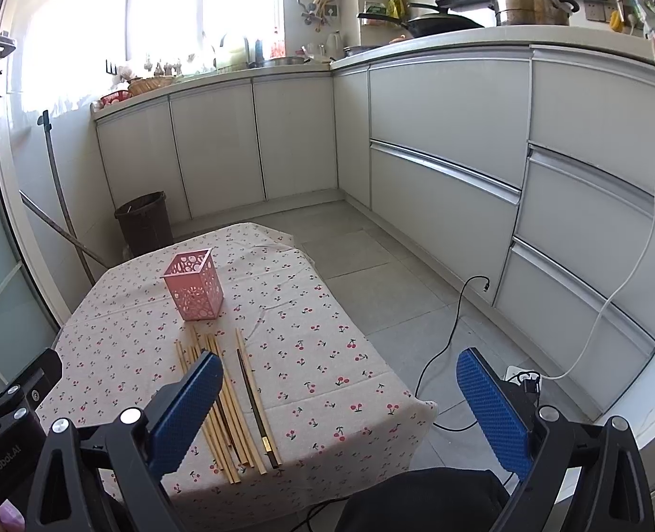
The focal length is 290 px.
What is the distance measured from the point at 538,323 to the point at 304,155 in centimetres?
128.2

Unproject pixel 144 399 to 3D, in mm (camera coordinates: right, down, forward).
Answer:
(-268, 190, 330)

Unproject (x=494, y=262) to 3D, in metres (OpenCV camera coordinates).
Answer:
(0.421, -0.010, 0.654)

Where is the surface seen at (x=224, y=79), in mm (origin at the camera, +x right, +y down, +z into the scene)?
(-480, -856, 1085)

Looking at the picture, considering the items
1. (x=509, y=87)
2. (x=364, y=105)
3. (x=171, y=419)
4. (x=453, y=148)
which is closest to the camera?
(x=171, y=419)

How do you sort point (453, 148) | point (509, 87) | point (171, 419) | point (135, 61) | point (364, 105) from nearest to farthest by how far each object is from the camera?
point (171, 419), point (509, 87), point (453, 148), point (364, 105), point (135, 61)

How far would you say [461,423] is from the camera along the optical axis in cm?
51.5

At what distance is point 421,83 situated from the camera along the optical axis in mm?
708

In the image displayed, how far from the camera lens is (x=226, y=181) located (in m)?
1.356

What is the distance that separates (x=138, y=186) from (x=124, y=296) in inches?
36.05

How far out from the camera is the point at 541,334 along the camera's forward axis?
53.3 cm

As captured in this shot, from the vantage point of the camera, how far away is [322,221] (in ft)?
4.698

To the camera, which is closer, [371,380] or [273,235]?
[371,380]

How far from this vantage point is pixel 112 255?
106.5 cm

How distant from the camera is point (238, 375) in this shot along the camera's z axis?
14.74 inches

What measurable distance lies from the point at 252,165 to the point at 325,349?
1.194 metres

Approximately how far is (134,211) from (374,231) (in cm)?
104.1

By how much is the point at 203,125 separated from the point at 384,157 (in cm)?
84.6

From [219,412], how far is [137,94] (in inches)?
58.84

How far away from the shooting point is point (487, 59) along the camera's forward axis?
460 millimetres

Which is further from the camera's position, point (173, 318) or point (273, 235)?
point (273, 235)

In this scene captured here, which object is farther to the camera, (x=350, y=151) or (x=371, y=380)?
(x=350, y=151)

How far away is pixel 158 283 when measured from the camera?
57.2 centimetres
